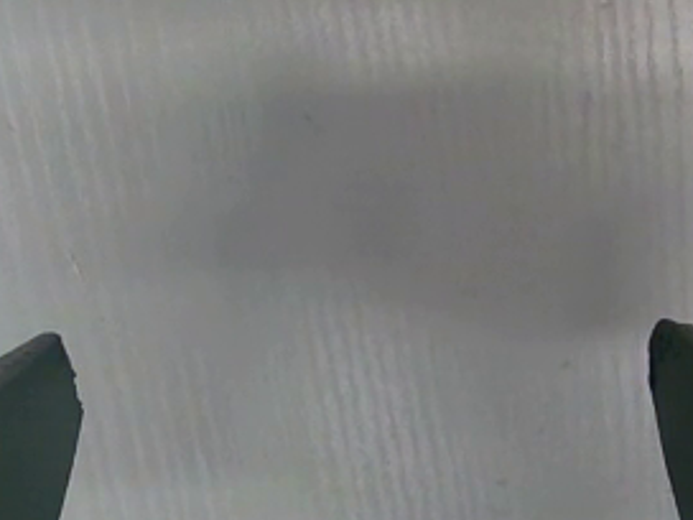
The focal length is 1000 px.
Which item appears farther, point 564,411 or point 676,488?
point 564,411

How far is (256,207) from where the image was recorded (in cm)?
20.2

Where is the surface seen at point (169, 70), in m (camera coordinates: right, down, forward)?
(-0.035, -0.038, 0.198)

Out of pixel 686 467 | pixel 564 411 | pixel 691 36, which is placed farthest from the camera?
pixel 564 411

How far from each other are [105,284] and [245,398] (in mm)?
38

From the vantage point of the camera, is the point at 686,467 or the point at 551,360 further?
the point at 551,360

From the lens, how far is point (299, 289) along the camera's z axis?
20.5cm

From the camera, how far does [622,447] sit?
0.669 feet

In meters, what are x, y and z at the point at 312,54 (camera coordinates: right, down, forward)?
(-0.007, -0.040, 0.193)

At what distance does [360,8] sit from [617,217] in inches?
2.54

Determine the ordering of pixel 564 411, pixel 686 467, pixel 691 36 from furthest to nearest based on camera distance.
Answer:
1. pixel 564 411
2. pixel 691 36
3. pixel 686 467

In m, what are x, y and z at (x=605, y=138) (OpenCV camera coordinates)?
(0.050, -0.023, 0.190)

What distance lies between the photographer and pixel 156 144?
0.202m

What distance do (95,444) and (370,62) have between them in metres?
0.103

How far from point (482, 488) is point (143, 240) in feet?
0.288

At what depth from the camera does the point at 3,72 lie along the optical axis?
0.665 ft

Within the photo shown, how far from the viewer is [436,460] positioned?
0.210 meters

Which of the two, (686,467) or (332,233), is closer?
(686,467)

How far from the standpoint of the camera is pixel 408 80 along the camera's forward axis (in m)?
0.192

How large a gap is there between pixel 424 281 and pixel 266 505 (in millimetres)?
61

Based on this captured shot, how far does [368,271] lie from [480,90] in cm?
4.3

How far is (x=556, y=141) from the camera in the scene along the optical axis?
191 mm

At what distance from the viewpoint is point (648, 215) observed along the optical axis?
192mm
